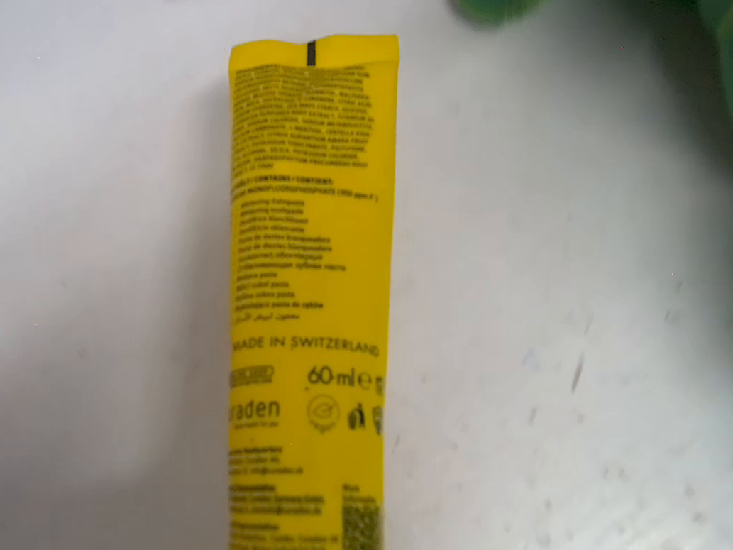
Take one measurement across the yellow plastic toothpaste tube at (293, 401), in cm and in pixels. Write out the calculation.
Actual size ≈ 3.0 cm
Edges: (229, 401), (385, 401)
Apparent size = 385 - 229 = 156 px
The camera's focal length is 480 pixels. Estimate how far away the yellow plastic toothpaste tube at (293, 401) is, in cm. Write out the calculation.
Distance from the camera = focal length · actual size / apparent size = 480 · 3.0 / 156 = 9.2 cm
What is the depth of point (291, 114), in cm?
10.2
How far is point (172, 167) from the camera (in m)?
0.164
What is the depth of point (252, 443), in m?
0.090
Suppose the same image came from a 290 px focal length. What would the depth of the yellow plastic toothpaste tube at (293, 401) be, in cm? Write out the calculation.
Distance from the camera = focal length · actual size / apparent size = 290 · 3.0 / 156 = 5.6 cm
